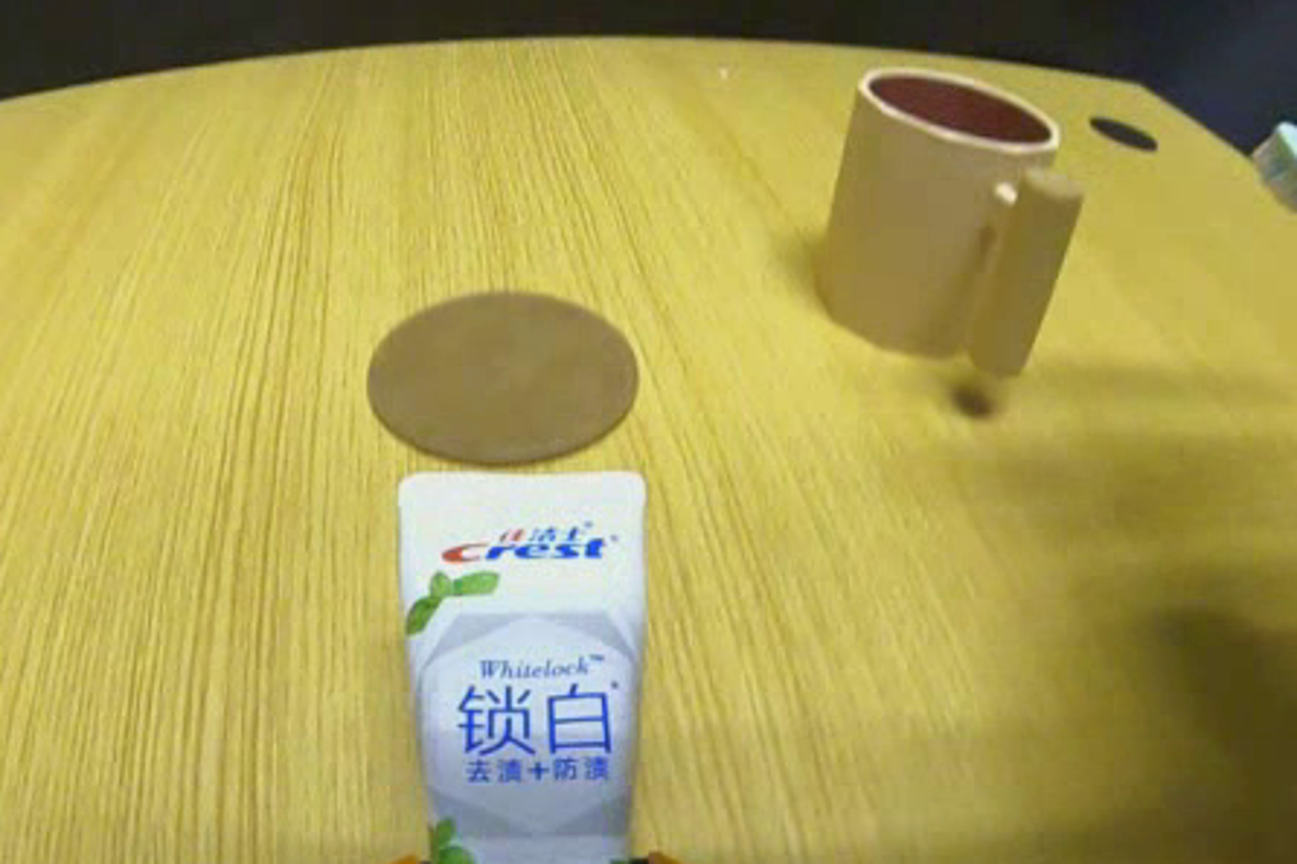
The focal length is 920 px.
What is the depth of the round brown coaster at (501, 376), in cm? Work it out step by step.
True span ≈ 8.4 cm
Edge pixels: (367, 379), (638, 379)
Span in the image = 638 − 367 = 271 px
Depth = focal length × true span ÷ span in the image = 920 × 8.4 ÷ 271 = 28.5 cm
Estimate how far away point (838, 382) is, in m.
0.285
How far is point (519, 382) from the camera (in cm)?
27.9
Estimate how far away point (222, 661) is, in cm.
20.9
